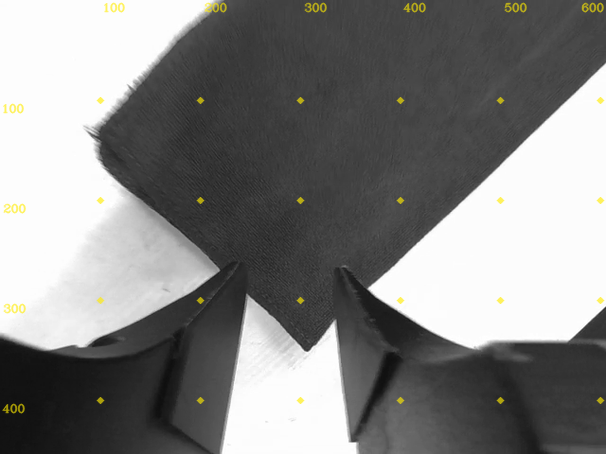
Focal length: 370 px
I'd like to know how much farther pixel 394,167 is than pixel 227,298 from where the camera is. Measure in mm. about 70 millimetres
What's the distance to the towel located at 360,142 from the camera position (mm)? about 183 millimetres
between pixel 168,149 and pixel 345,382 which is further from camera pixel 168,149
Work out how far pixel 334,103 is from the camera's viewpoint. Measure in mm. about 174 millimetres
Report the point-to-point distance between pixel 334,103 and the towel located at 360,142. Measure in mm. about 23 millimetres
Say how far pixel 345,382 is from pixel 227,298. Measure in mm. about 47 millimetres
